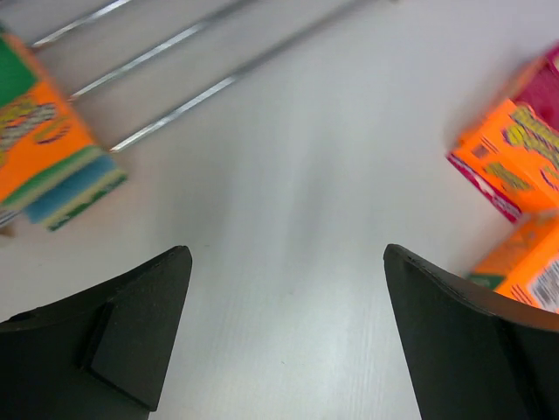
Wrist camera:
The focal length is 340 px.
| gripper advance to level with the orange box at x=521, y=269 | 2.8 in |
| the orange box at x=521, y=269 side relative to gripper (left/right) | Right |
